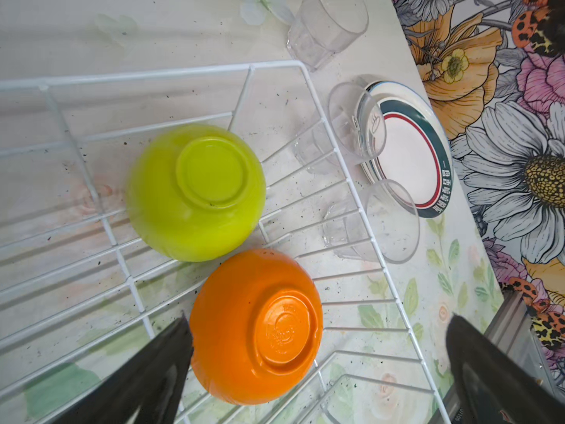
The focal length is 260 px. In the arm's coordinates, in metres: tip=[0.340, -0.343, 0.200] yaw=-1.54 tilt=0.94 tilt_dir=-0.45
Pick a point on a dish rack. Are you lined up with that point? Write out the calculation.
Dish rack: at (68, 291)
Spot straight below the gripper: (229, 310)
Offset right in the picture ≈ -0.101 m
Offset up in the picture ≈ 0.012 m
Picture right, in the arm's axes = (cos(yaw), sin(yaw)) = (cos(-1.54), sin(-1.54)) = (0.031, -1.000)
Picture up, in the arm's axes = (-sin(yaw), cos(yaw)) = (1.000, 0.031)
Move = offset right × picture right + offset up × picture up = -0.101 × (0.031, -1.000) + 0.012 × (1.000, 0.031) = (0.009, 0.101) m
Goal = tip + move = (0.340, -0.343) + (0.009, 0.101) = (0.349, -0.242) m
Distance to move = √(0.009² + 0.101²) = 0.101 m
Lined up (within 0.02 m)? 0.101 ≥ 0.02, so no
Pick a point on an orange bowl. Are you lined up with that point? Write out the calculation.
Orange bowl: at (256, 317)
Spot straight below the gripper: (229, 310)
Offset right in the picture ≈ 0.016 m
Offset up in the picture ≈ -0.003 m
Picture right, in the arm's axes = (cos(yaw), sin(yaw)) = (cos(-1.54), sin(-1.54)) = (0.031, -1.000)
Picture up, in the arm's axes = (-sin(yaw), cos(yaw)) = (1.000, 0.031)
Move = offset right × picture right + offset up × picture up = 0.016 × (0.031, -1.000) + (-0.003) × (1.000, 0.031) = (-0.003, -0.016) m
Goal = tip + move = (0.340, -0.343) + (-0.003, -0.016) = (0.337, -0.359) m
Distance to move = √((-0.003)² + (-0.016)²) = 0.016 m
Lined up (within 0.02 m)? 0.016 < 0.02, so yes
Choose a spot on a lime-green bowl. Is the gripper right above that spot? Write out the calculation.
Lime-green bowl: at (196, 180)
Spot straight below the gripper: (229, 310)
Offset right in the picture ≈ -0.036 m
Offset up in the picture ≈ 0.081 m
Picture right, in the arm's axes = (cos(yaw), sin(yaw)) = (cos(-1.54), sin(-1.54)) = (0.031, -1.000)
Picture up, in the arm's axes = (-sin(yaw), cos(yaw)) = (1.000, 0.031)
Move = offset right × picture right + offset up × picture up = -0.036 × (0.031, -1.000) + 0.081 × (1.000, 0.031) = (0.080, 0.039) m
Goal = tip + move = (0.340, -0.343) + (0.080, 0.039) = (0.420, -0.304) m
Distance to move = √(0.080² + 0.039²) = 0.089 m
Lined up (within 0.02 m)? 0.089 ≥ 0.02, so no
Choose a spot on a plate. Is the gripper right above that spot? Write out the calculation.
Plate: at (413, 160)
Spot straight below the gripper: (229, 310)
Offset right in the picture ≈ 0.274 m
Offset up in the picture ≈ 0.189 m
Picture right, in the arm's axes = (cos(yaw), sin(yaw)) = (cos(-1.54), sin(-1.54)) = (0.031, -1.000)
Picture up, in the arm's axes = (-sin(yaw), cos(yaw)) = (1.000, 0.031)
Move = offset right × picture right + offset up × picture up = 0.274 × (0.031, -1.000) + 0.189 × (1.000, 0.031) = (0.197, -0.268) m
Goal = tip + move = (0.340, -0.343) + (0.197, -0.268) = (0.537, -0.611) m
Distance to move = √(0.197² + (-0.268)²) = 0.333 m
Lined up (within 0.02 m)? 0.333 ≥ 0.02, so no
